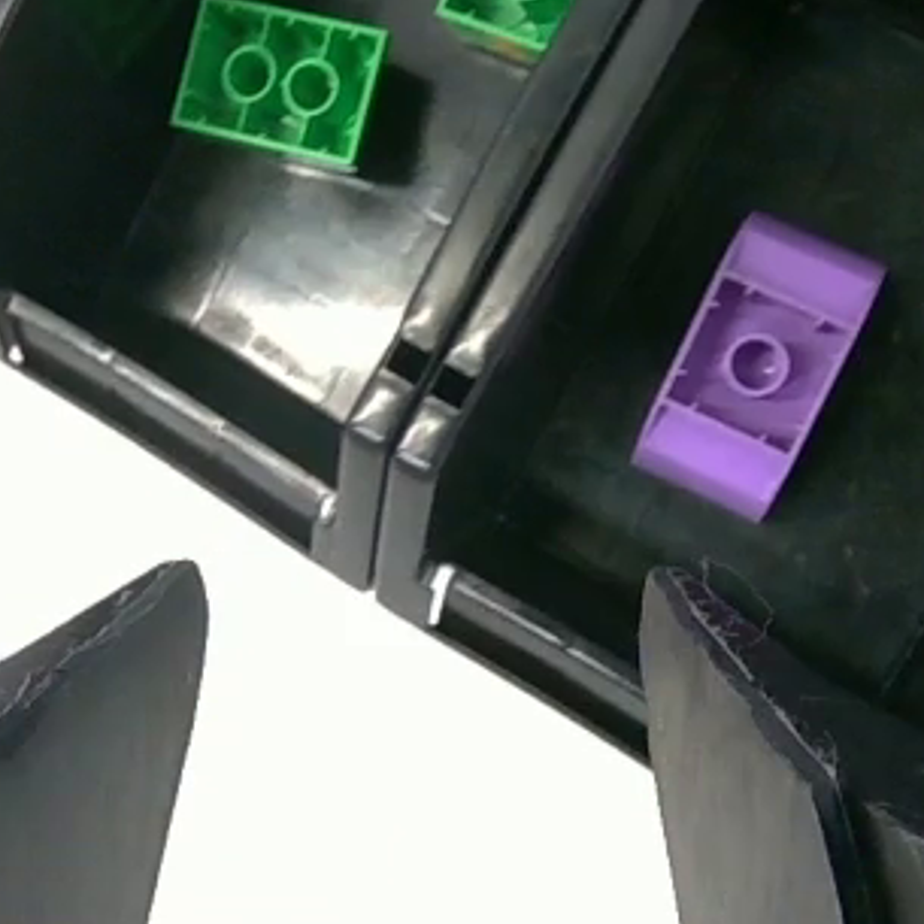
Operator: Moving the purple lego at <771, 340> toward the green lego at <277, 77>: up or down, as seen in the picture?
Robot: Up
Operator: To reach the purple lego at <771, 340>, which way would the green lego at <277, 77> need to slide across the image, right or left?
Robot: Right
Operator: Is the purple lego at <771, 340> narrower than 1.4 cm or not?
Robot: No
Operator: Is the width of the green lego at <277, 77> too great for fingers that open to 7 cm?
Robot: No
